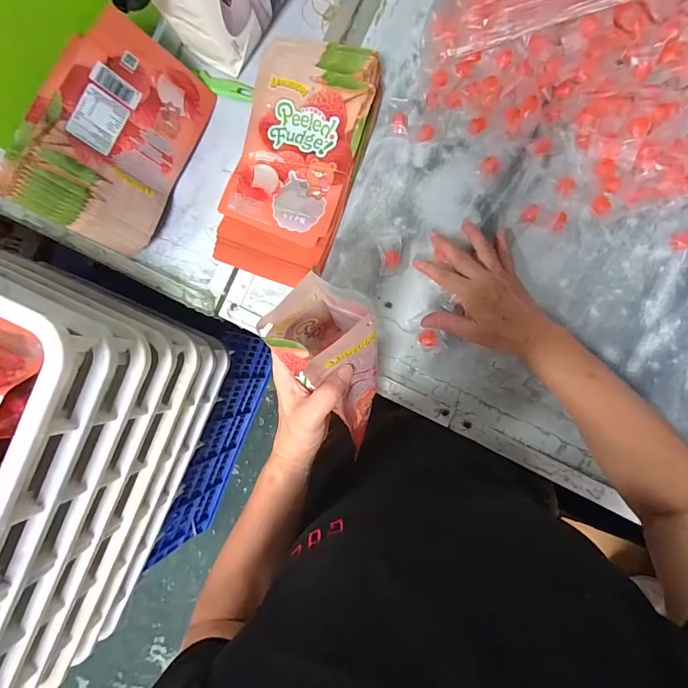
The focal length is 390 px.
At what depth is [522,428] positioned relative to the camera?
49.3cm

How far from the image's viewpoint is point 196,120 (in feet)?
1.871

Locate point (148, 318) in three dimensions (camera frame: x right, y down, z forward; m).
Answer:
(-0.310, -0.040, 0.616)

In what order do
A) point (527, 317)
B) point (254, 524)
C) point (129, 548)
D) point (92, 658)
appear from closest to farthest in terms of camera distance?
point (254, 524)
point (527, 317)
point (129, 548)
point (92, 658)

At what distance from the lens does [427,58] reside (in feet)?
1.716

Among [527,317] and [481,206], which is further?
[481,206]

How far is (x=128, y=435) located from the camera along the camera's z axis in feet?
1.850

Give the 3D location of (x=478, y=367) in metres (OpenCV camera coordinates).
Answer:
(0.172, 0.030, 0.498)

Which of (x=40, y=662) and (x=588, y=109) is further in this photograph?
(x=40, y=662)

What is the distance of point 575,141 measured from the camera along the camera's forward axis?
19.47 inches

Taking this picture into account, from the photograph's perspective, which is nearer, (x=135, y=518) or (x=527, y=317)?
(x=527, y=317)

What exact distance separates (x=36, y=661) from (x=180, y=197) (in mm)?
703

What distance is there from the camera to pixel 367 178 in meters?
0.543

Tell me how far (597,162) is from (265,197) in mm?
426

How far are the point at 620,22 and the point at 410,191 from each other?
307 millimetres

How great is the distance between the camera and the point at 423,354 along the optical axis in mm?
515

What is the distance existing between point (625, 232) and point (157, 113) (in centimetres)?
63.7

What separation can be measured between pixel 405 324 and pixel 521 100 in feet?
1.026

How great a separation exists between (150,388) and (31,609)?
0.313m

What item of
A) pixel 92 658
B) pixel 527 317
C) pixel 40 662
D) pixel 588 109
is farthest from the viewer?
pixel 92 658

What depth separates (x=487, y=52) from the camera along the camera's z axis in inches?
19.69

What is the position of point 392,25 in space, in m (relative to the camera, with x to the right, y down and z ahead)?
(0.070, -0.456, 0.555)

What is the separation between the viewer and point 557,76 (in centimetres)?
48.7
